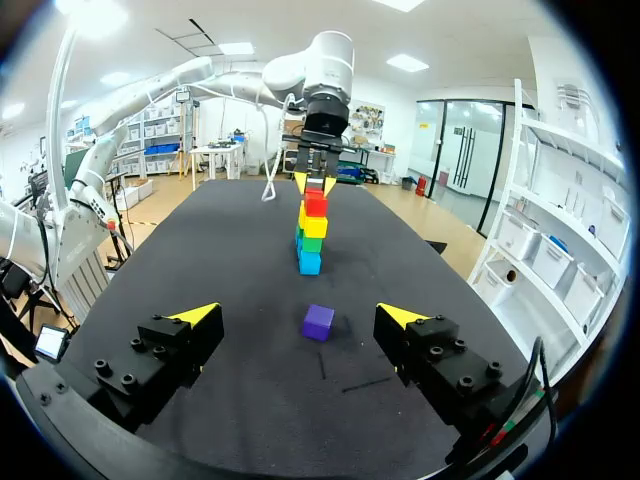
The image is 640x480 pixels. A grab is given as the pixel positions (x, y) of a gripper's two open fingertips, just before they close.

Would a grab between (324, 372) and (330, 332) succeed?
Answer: No

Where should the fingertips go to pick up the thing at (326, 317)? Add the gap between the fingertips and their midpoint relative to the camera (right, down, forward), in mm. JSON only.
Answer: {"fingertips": [[296, 320], [338, 332]], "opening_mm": 52, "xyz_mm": [13, 112, 235]}

